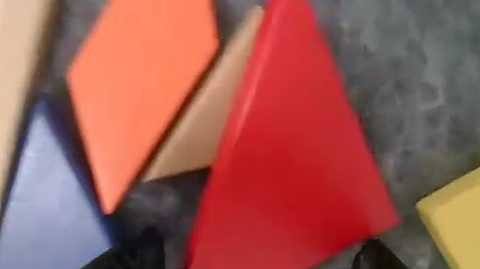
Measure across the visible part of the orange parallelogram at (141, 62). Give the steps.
Physical size ≈ 2.7 cm
Endpoints: (90, 31), (191, 93)
Apparent size = √((191 − 90)² + (93 − 31)²) = 119 px
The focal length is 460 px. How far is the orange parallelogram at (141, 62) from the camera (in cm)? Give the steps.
Depth = focal length × physical size ÷ apparent size = 460 × 2.7 ÷ 119 = 10.4 cm
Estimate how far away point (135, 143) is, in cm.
11.0
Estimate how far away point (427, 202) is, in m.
0.118
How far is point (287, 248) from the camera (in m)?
0.116
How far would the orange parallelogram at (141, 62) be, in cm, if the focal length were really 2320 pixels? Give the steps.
Depth = focal length × physical size ÷ apparent size = 2320 × 2.7 ÷ 119 = 52.6 cm
